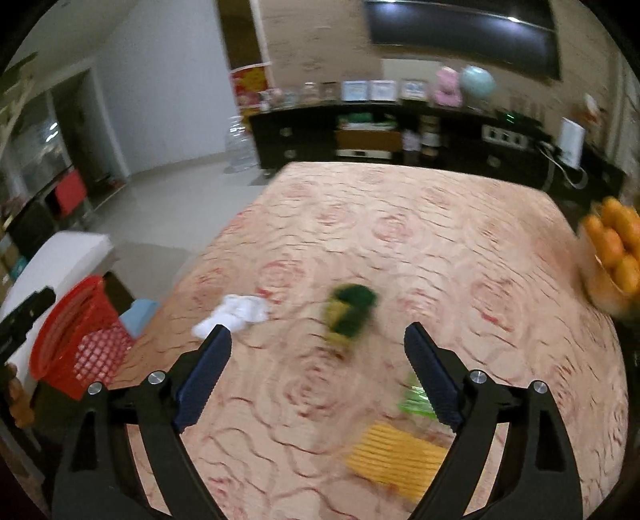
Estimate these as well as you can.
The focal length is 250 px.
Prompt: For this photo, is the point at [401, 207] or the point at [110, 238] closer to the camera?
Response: point at [401, 207]

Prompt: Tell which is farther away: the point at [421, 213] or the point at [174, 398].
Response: point at [421, 213]

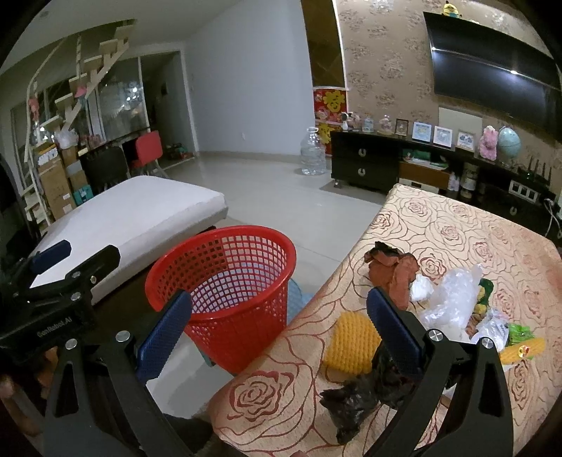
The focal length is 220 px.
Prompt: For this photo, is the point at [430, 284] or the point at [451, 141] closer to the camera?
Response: point at [430, 284]

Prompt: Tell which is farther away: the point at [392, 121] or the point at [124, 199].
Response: point at [392, 121]

